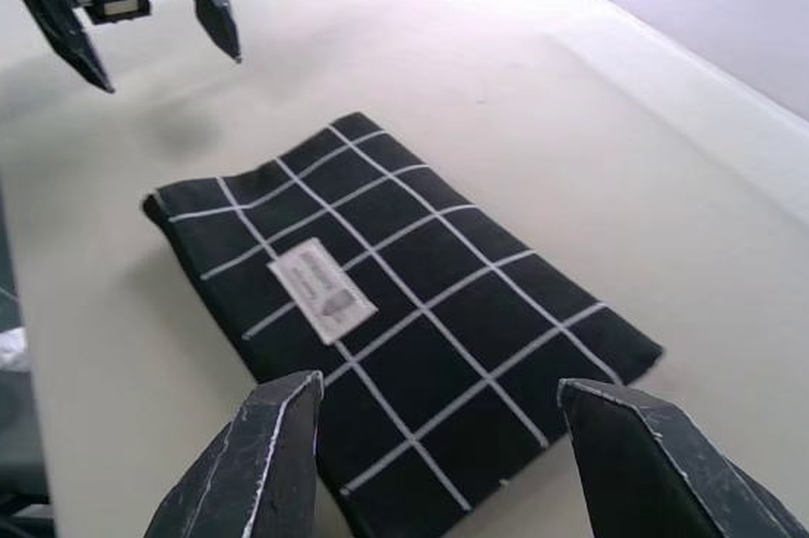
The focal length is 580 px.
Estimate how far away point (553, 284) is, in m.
0.24
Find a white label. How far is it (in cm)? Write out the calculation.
Position in the image: (309, 274)
Edges: (298, 305), (344, 272)
Size in the image = √((344 - 298)² + (305 - 272)²) = 57 px
Physical size ≈ 2.5 cm
Depth = focal length · physical size / size in the image = 580 · 2.5 / 57 = 25.4 cm
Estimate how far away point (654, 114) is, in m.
0.31
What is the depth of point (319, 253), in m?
0.26
